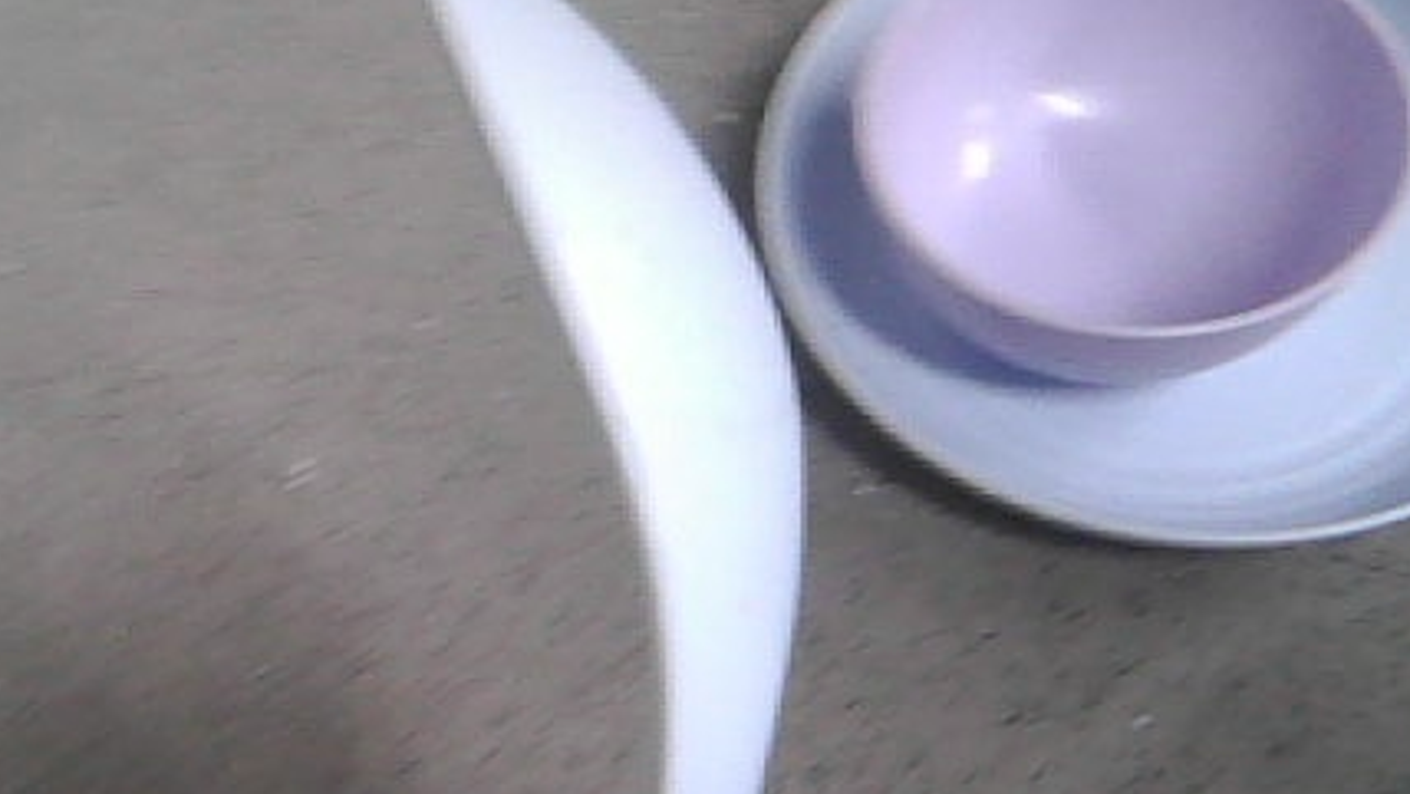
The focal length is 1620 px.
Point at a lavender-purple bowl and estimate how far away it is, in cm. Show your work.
Location: (1141, 133)
Edges: (908, 255), (1380, 19)
Apparent span = sqrt((1380 - 908)**2 + (255 - 19)**2) = 528 px
Physical span ~ 13.5 cm
Distance = focal length * physical span / apparent span = 1620 * 13.5 / 528 = 41.4 cm
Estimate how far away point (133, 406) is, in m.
0.449
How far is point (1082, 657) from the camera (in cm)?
39.4
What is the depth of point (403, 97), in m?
0.496
